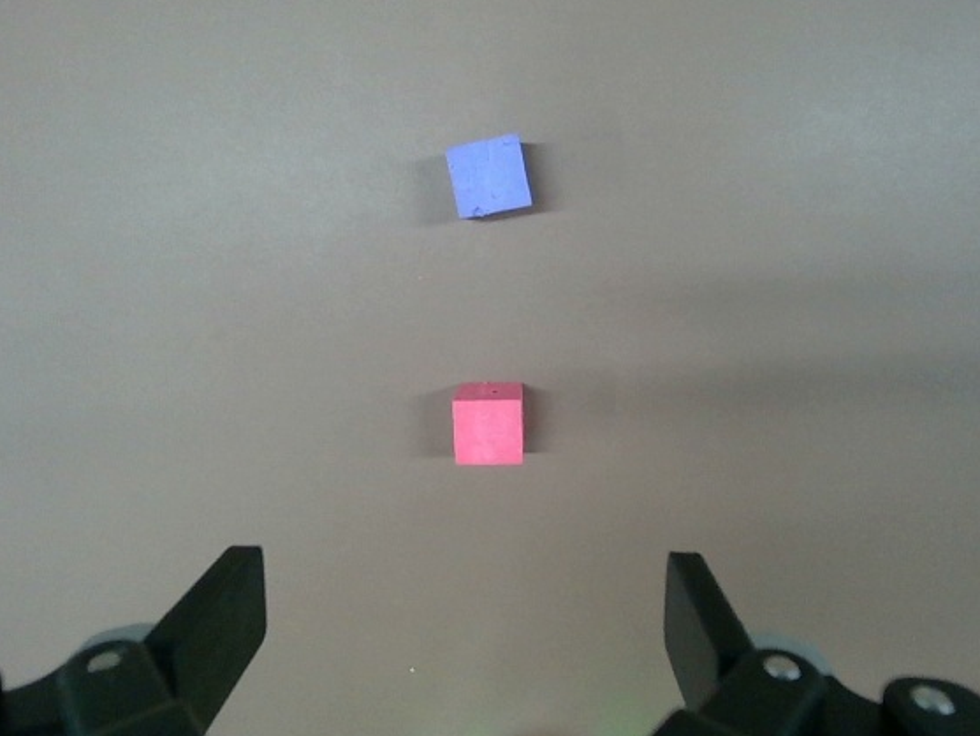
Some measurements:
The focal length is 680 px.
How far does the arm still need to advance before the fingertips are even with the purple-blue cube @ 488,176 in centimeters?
41.1
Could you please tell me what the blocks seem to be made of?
They look like they are made of painted wood.
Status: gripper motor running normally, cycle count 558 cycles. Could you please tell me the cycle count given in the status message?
The cycle count is 558 cycles.
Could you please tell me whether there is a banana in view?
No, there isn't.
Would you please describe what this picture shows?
A blue cube and a pink cube rest on a plain grey-tan surface, with two dark gripper fingers visible at the bottom corners.
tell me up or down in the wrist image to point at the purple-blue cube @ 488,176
up
